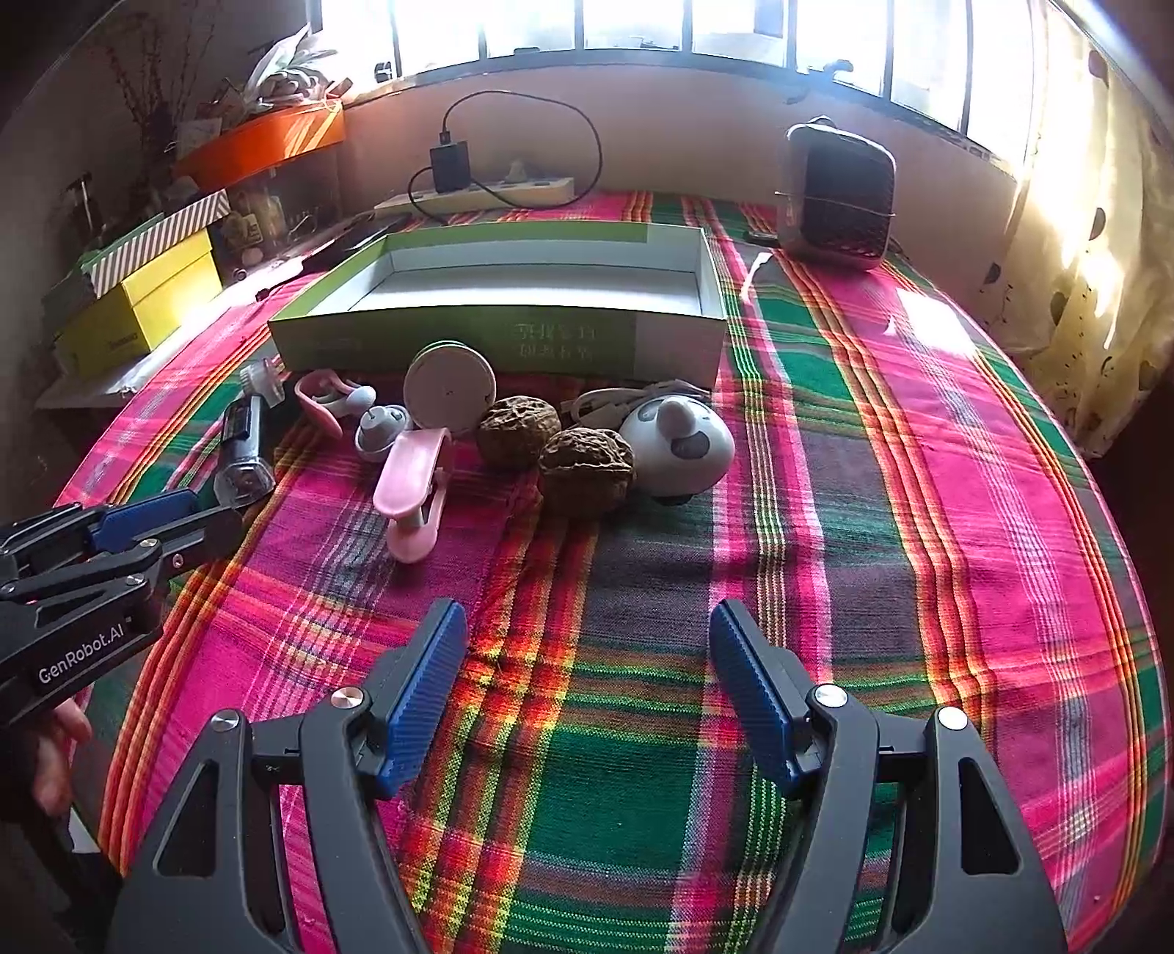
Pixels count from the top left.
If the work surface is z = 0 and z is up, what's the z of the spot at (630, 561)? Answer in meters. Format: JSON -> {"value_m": 0.000}
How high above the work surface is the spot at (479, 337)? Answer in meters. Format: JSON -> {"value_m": 0.020}
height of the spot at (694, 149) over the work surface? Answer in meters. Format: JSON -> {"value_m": 0.070}
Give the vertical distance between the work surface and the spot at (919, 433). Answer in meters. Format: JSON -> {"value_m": 0.000}
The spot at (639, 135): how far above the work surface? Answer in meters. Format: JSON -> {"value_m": 0.085}
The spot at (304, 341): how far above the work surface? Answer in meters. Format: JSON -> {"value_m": 0.022}
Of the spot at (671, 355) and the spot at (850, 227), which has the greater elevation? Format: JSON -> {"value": "spot at (850, 227)"}
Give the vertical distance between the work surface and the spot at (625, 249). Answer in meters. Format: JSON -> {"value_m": 0.017}
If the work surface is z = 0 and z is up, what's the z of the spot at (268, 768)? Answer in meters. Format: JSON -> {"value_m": 0.044}
